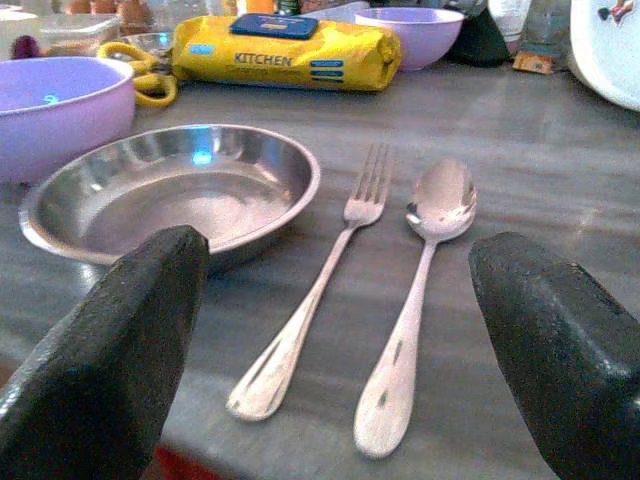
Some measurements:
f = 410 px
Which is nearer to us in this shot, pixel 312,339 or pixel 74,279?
The nearer one is pixel 312,339.
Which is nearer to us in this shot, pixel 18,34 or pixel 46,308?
The nearer one is pixel 46,308.
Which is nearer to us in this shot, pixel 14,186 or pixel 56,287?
The nearer one is pixel 56,287.
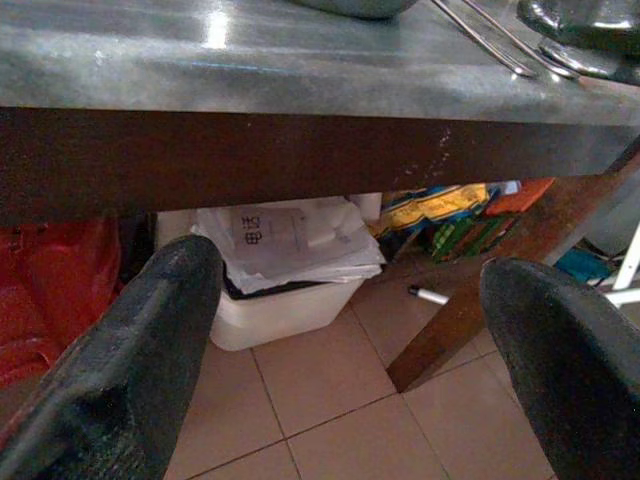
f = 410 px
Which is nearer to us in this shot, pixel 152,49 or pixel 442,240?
The nearer one is pixel 152,49.
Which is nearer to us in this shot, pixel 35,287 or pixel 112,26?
The nearer one is pixel 112,26.
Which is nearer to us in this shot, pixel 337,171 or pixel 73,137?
The nearer one is pixel 73,137.
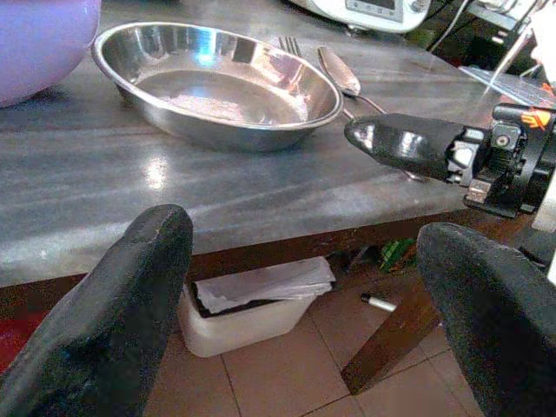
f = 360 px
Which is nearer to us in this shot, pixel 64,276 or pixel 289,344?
The nearer one is pixel 64,276.
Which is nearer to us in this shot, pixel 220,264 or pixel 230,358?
The nearer one is pixel 220,264.
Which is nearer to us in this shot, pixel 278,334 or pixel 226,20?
The nearer one is pixel 226,20.
